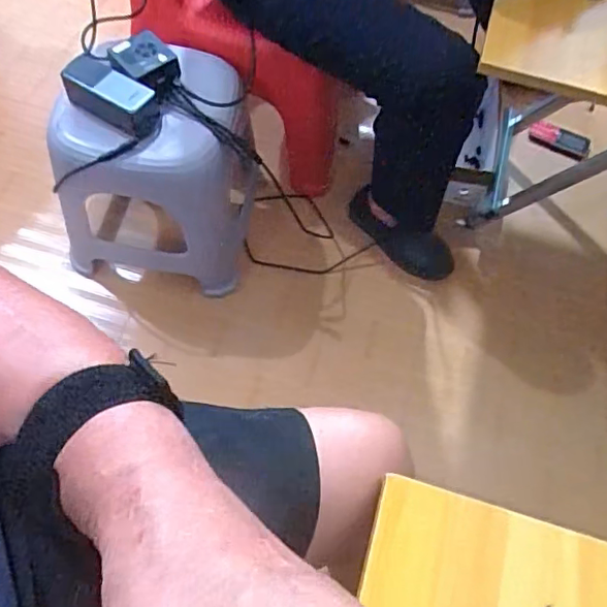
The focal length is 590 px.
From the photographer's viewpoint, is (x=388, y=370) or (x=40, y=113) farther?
(x=40, y=113)

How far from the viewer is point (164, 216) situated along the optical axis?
3.961 feet

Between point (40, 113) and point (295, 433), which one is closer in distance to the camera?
point (295, 433)

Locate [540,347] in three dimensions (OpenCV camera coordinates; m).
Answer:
(0.435, 0.081, 1.081)

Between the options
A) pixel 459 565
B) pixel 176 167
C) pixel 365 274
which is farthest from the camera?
pixel 365 274

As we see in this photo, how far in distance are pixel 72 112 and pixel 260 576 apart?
2.867ft

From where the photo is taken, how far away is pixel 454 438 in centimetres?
99.0

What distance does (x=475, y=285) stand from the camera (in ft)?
3.656

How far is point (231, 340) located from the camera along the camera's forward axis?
104.2 centimetres

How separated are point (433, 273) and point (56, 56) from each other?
1.076 meters

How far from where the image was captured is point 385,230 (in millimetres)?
1128

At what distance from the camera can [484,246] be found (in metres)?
1.193

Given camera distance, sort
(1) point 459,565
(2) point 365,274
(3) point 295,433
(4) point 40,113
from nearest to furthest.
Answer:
(1) point 459,565 < (3) point 295,433 < (2) point 365,274 < (4) point 40,113

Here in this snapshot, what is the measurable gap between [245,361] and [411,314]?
31.0 cm

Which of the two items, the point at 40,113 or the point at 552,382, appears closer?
the point at 552,382

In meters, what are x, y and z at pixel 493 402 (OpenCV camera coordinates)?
(0.331, 0.171, 1.024)

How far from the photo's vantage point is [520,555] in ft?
1.361

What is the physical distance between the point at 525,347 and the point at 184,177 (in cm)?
67.6

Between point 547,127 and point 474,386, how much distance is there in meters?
0.635

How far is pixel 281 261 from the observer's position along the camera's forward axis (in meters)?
1.139

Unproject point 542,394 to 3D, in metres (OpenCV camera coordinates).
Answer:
(0.420, 0.161, 1.035)

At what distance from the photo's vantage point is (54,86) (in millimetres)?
1418

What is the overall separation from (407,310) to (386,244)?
0.464 feet
